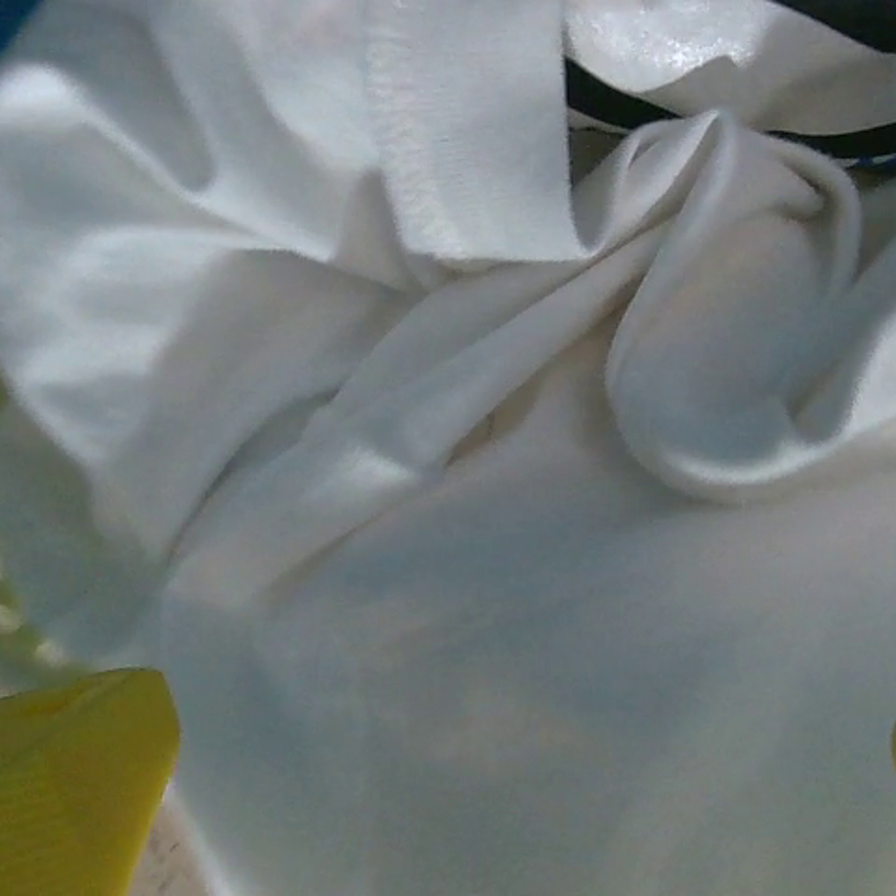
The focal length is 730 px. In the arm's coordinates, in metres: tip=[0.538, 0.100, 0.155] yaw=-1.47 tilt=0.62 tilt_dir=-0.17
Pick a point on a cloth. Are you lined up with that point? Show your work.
Cloth: at (542, 518)
Going straight down, the gripper lands at: (503, 674)
Gap right in the image ≈ 0.007 m
Gap up in the image ≈ 0.026 m
Image right, in the arm's axes = (cos(yaw), sin(yaw)) = (cos(-1.47), sin(-1.47)) = (0.101, -0.995)
Image up, in the arm's axes = (-sin(yaw), cos(yaw)) = (0.995, 0.101)
Move = gap right × image right + gap up × image up = 0.007 × (0.101, -0.995) + 0.026 × (0.995, 0.101) = (0.027, -0.004) m
New position = tip + move = (0.538, 0.100) + (0.027, -0.004) = (0.565, 0.096) m
Distance to move = √(0.027² + (-0.004)²) = 0.027 m
Lined up (within 0.02 m)? 0.027 ≥ 0.02, so no
